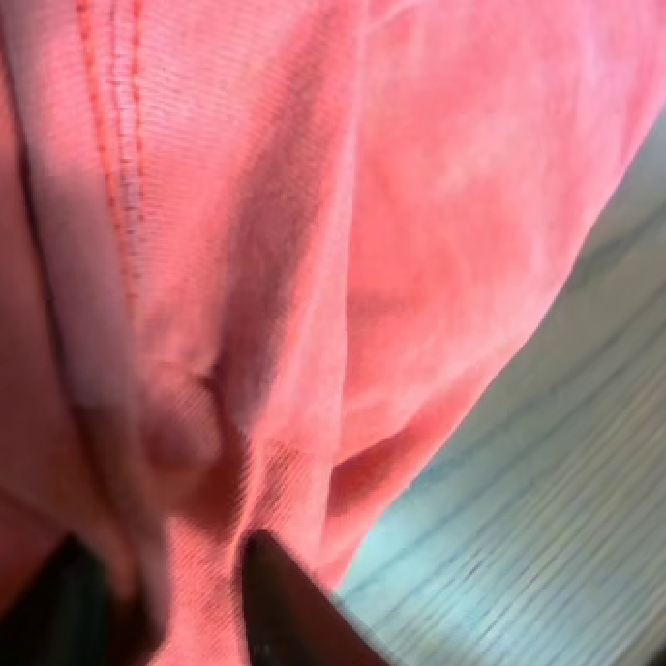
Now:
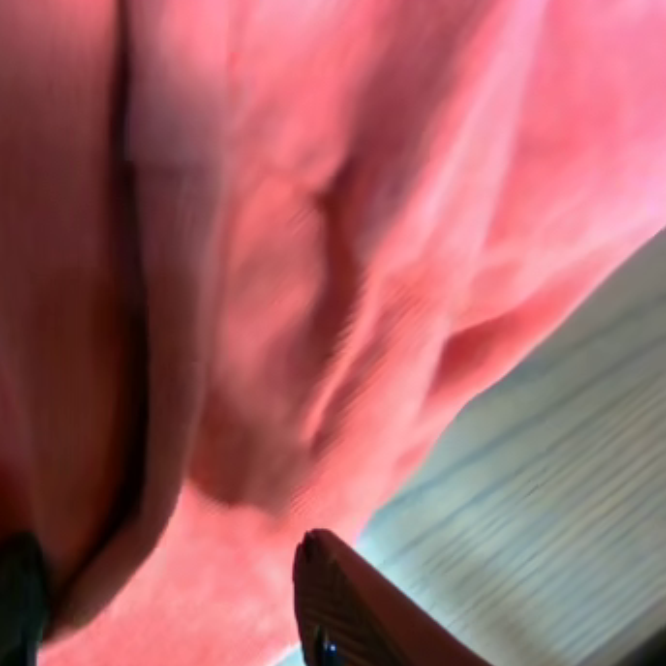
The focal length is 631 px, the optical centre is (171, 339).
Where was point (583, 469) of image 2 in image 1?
[513, 549]
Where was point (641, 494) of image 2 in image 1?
[572, 565]
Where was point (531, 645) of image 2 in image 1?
out of view
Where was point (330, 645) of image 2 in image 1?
on the gripper
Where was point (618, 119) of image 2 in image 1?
[459, 270]
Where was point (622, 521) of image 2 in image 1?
[559, 593]
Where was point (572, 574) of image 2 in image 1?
[521, 649]
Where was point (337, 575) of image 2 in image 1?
on the gripper
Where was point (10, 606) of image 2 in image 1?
on the gripper
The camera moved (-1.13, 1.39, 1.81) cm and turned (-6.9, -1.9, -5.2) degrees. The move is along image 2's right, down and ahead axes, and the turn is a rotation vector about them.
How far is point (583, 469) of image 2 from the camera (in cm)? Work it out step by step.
In image 1: (513, 549)
Lens distortion: small
Without the rotation = (513, 549) rotated by (6.9, 1.9, 5.2) degrees = (511, 501)
Shift in x = 511 - 583 = -72 px
Pixels from centre = 511 - 171 = 340 px
Depth = (focal length * move right - pixels from centre * move ahead) / shift = (631 * (-1.13) - 340 * 1.81) / (-72) = (-713.03 - 615.4) / (-72) = -1328.43 / (-72) = 18.5 cm
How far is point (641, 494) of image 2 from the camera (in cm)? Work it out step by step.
In image 1: (572, 565)
Lens distortion: too large to triangulate
Depth ~ 19.0 cm
